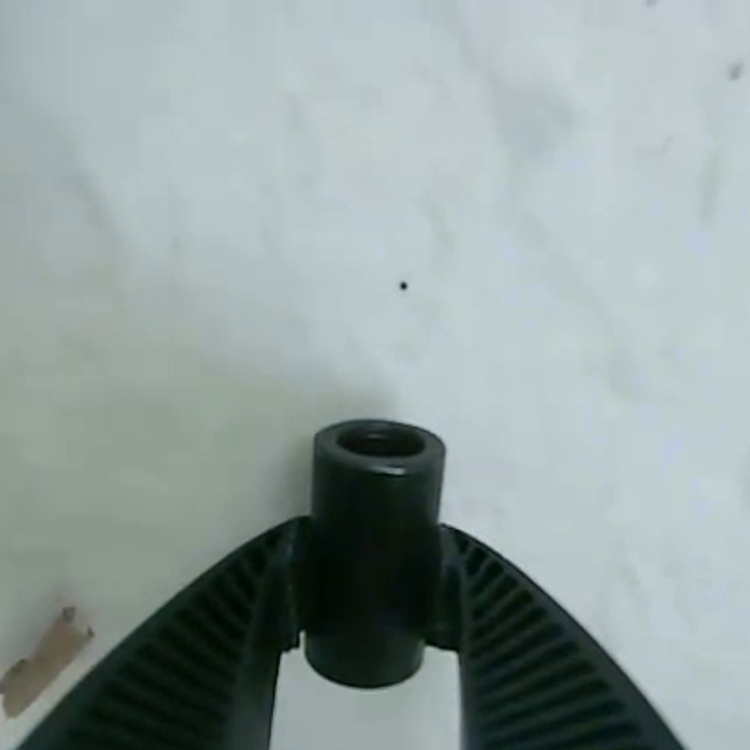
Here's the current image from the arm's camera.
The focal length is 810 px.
1. Any idea how wide the black sleeve is?
2.1cm
2. Measure longest side of the black sleeve.
Options: 2.0cm | 4.0cm
4.0cm
3. Range to the black sleeve?
Options: 23.1cm | 11.2cm | 16.1cm
11.2cm
